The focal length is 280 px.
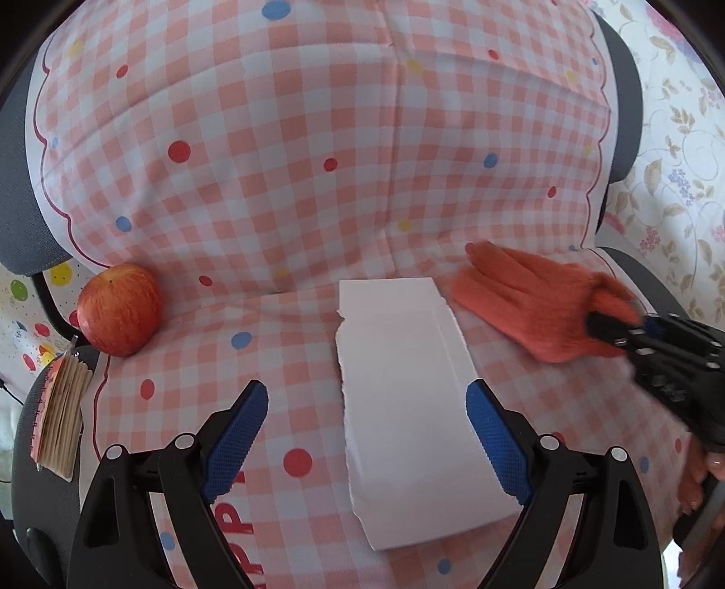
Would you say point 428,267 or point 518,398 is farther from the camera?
point 428,267

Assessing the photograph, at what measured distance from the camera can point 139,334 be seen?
163mm

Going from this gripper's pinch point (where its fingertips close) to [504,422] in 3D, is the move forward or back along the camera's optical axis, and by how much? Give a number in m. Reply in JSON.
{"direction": "back", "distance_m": 0.052}

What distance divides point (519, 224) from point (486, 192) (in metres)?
0.067

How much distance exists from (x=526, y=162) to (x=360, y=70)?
174 mm

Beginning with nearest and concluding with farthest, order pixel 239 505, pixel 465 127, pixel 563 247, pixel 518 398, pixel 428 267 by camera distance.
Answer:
pixel 239 505 < pixel 518 398 < pixel 465 127 < pixel 428 267 < pixel 563 247

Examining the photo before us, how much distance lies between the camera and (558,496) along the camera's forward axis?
0.149 feet

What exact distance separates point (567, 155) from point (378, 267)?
0.239 meters

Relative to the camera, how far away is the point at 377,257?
0.773 ft

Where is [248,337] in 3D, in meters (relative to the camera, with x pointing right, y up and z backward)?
(-0.078, -0.019, -0.175)

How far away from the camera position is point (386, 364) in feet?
0.520

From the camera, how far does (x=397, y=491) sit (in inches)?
4.38

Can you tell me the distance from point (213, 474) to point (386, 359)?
0.383 feet

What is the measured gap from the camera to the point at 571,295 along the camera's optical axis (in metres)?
0.149

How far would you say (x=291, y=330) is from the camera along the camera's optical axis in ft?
0.602

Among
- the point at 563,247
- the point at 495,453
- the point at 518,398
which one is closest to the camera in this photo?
the point at 495,453

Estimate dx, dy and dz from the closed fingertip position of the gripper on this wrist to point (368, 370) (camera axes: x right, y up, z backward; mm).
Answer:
(2, 0, -26)

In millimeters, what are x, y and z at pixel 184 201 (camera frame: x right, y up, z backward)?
(-118, 70, -145)

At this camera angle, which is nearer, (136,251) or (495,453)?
(495,453)

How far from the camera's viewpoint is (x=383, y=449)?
0.407 feet

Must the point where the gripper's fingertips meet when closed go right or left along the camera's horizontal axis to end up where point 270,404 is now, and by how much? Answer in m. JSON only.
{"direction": "left", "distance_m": 0.052}

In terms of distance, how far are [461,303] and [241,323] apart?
0.520 feet

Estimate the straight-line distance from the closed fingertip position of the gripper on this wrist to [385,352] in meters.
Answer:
0.037

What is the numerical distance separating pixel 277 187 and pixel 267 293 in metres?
0.091

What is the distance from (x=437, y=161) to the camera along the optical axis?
181 mm

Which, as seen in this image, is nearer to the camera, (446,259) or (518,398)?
(518,398)

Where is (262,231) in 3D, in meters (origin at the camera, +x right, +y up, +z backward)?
(-0.070, 0.053, -0.177)
